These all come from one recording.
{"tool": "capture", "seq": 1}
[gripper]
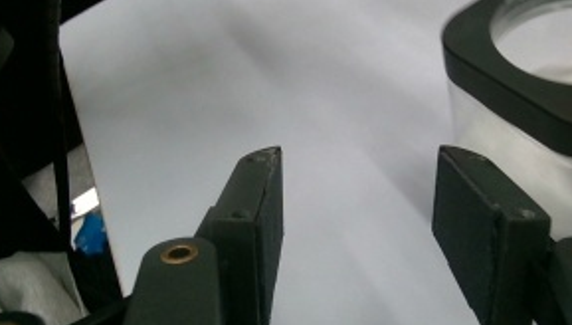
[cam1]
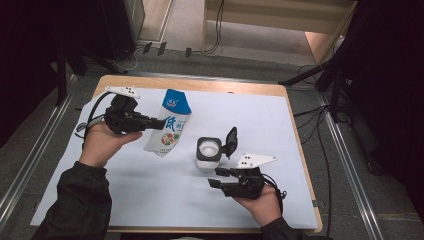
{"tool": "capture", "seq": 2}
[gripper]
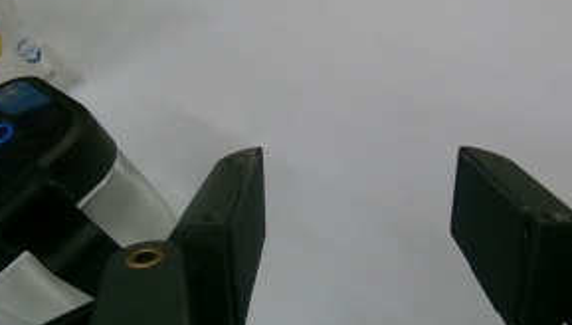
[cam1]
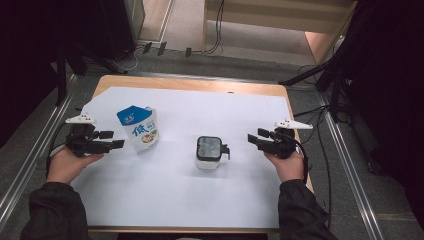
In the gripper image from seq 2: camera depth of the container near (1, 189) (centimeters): 14.5
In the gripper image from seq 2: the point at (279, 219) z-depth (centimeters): 21.7
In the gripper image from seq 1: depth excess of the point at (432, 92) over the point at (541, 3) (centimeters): 9.0
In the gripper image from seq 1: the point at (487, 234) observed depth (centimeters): 7.4
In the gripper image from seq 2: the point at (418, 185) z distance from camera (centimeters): 20.4
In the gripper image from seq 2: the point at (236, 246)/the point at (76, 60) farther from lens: point at (76, 60)
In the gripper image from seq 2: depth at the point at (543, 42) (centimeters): 24.0
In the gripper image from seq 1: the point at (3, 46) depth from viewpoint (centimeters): 33.1
